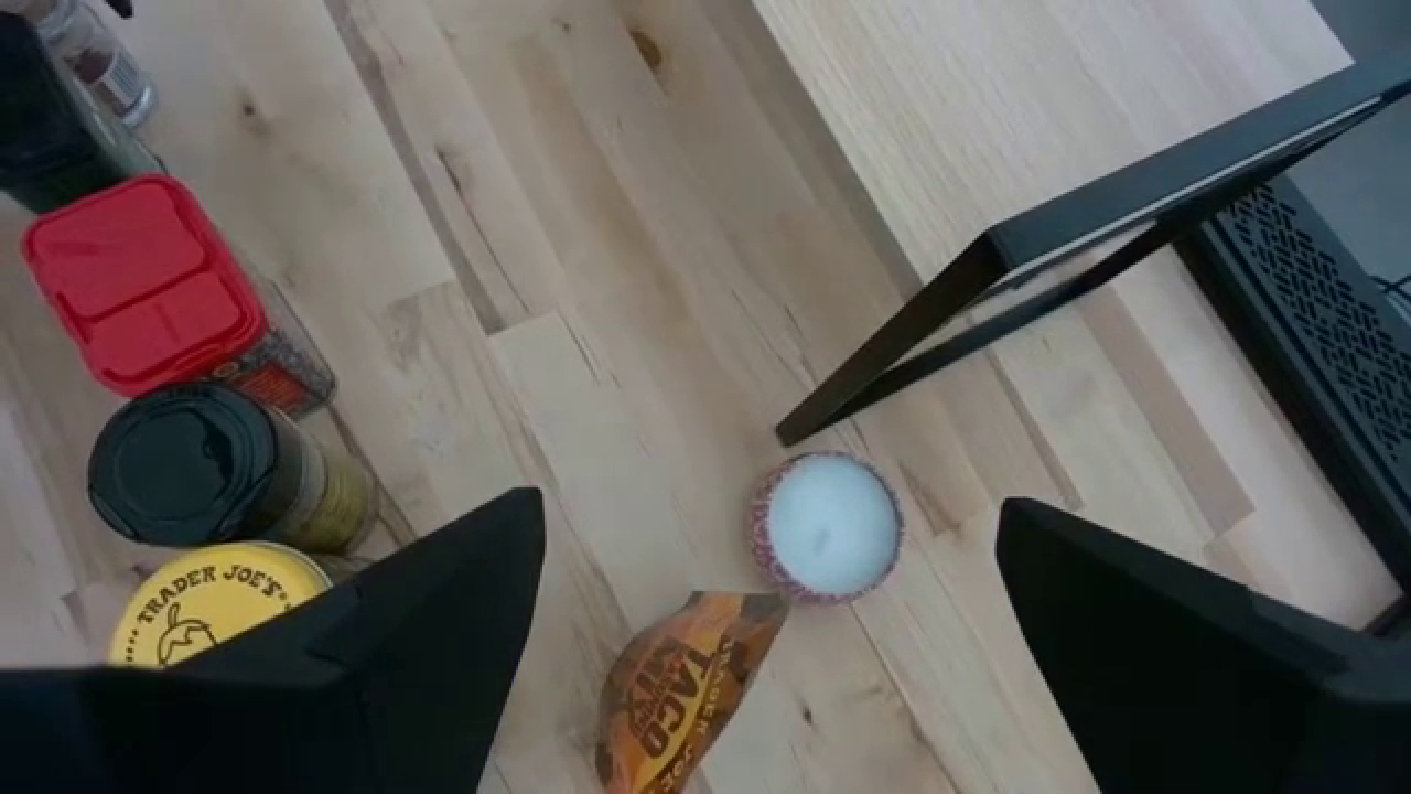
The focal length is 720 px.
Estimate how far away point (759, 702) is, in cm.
29.6
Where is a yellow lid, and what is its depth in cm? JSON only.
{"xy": [232, 585], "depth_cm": 17.5}
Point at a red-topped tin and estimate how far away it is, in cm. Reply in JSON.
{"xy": [173, 318], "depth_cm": 21.4}
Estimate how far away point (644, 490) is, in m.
0.309
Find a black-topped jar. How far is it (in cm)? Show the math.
Location: (208, 473)
Endpoints: (230, 540), (236, 394)
Size in pixels = √((236 - 230)² + (540 - 394)²) = 146 px
Actual size ≈ 3.8 cm
Depth = focal length × actual size / size in pixels = 720 × 3.8 / 146 = 18.7 cm
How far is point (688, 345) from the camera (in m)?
0.330
